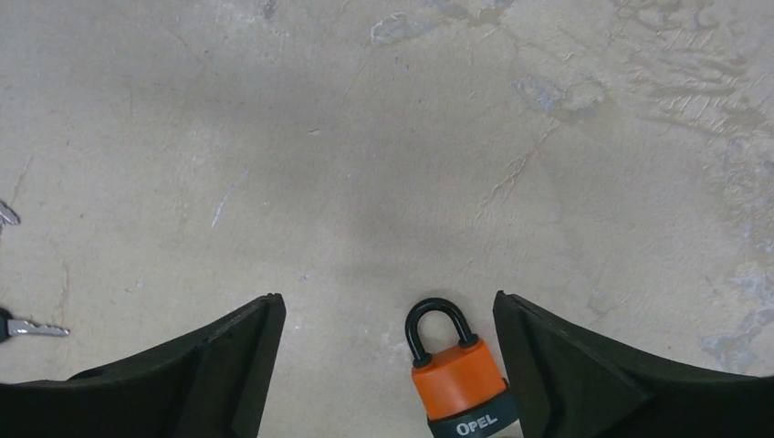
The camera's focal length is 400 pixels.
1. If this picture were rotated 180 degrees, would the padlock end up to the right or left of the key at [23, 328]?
Left.
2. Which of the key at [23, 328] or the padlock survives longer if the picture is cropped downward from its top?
The padlock.
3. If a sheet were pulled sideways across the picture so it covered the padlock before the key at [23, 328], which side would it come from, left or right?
Right.
